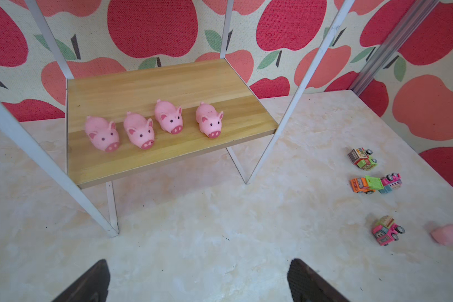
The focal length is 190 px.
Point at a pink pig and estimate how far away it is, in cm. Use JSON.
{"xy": [101, 132], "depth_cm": 21.6}
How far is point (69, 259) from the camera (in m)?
0.307
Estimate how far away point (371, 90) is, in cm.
65.3
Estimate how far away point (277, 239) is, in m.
0.352
